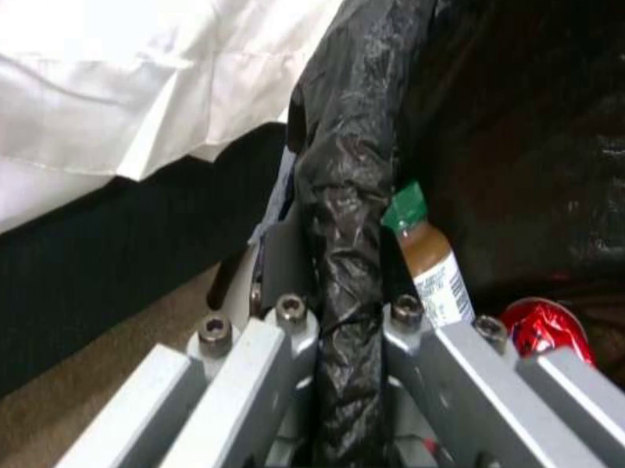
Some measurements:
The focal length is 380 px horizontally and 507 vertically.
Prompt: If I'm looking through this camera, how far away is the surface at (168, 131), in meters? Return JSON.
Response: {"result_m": 0.223}

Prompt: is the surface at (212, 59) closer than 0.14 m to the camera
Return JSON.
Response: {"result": false}

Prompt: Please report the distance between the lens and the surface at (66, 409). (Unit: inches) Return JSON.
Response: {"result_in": 16.8}

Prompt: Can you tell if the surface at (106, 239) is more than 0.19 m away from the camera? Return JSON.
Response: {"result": true}

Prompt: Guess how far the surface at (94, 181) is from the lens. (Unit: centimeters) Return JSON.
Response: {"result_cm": 22.4}

